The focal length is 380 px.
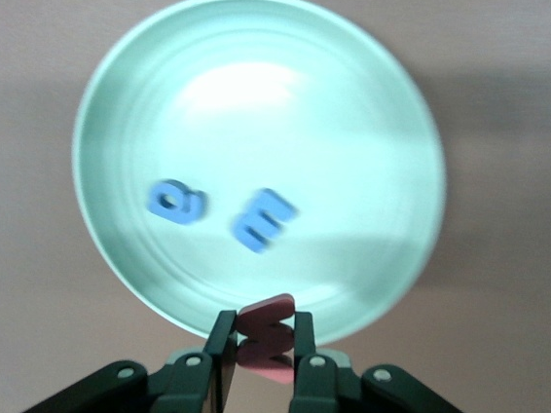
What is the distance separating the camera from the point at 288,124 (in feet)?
0.682

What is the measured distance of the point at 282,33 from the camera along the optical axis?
18.5 cm

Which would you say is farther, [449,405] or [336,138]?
[336,138]

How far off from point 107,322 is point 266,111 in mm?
201

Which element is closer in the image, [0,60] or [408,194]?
[408,194]

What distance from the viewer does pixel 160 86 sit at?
0.685 ft

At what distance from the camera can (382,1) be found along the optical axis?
0.183 meters

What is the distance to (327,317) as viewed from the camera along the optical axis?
232mm

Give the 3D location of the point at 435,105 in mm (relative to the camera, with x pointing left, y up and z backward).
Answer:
(-85, 54, -196)

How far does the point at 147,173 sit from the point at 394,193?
14.6 cm

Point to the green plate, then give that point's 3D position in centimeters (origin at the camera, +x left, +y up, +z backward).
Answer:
(383,90), at (-5.3, 5.7, -18.2)

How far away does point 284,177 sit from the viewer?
21.9 cm

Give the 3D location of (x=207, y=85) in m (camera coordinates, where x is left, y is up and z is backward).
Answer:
(0.037, 0.067, -0.207)

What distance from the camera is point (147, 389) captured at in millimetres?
112

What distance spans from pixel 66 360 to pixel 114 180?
0.573 ft

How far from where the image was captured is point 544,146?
19.4 centimetres

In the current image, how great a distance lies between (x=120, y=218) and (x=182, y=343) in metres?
0.108

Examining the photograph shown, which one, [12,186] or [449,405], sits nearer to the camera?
[449,405]
